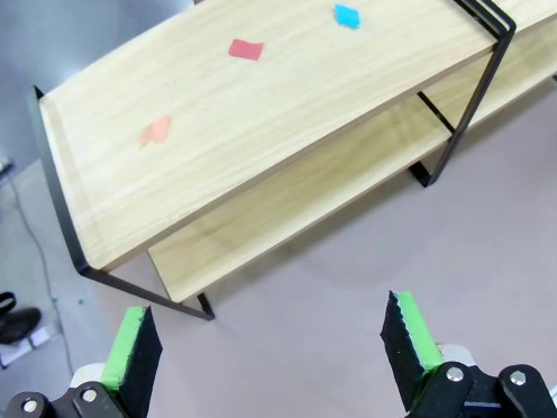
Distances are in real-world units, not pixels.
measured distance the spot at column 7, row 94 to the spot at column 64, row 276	126.5 centimeters.
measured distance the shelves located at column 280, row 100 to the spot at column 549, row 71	47.9 centimeters.
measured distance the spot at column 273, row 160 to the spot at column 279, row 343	36.8 centimeters.
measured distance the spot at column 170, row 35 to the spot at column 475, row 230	52.6 centimeters.
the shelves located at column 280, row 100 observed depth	31.0 centimeters.
